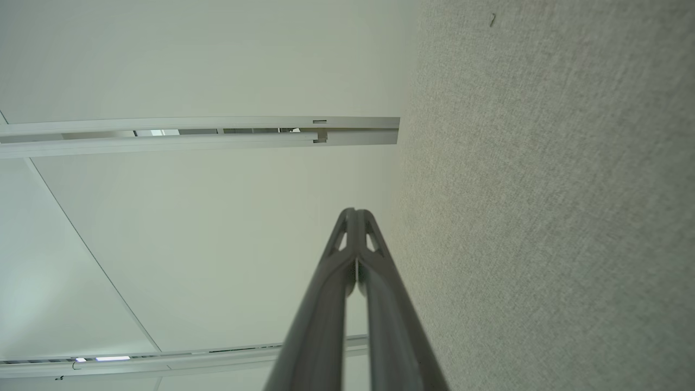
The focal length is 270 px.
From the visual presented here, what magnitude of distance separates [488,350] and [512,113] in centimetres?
18.2

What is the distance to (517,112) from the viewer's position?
0.559 feet

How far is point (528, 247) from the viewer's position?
0.538 ft

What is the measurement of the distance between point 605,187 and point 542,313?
0.271 ft

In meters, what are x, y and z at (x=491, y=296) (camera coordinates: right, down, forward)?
(0.110, 0.079, 0.202)

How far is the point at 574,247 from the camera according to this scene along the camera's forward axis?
0.133m

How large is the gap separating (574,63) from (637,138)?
0.167 ft

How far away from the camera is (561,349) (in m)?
0.142

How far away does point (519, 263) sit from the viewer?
0.172 meters

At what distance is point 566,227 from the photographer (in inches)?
5.40

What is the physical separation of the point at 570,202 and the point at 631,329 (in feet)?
0.199

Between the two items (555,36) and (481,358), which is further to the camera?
(481,358)

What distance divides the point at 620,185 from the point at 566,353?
95mm

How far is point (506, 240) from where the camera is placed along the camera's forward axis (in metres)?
0.184

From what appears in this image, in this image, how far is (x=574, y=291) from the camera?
133mm

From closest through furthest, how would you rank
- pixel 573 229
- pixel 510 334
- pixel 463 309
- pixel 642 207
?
pixel 642 207 → pixel 573 229 → pixel 510 334 → pixel 463 309

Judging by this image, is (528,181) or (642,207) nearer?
(642,207)

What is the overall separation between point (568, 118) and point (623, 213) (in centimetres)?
5.3

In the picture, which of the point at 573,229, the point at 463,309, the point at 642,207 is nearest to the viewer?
the point at 642,207

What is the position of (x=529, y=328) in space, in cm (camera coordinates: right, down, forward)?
(11.5, 8.5, 16.5)

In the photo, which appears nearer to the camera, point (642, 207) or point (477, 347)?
point (642, 207)

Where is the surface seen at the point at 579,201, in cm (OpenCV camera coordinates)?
(11.6, 0.4, 13.0)

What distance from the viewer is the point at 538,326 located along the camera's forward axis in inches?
6.18
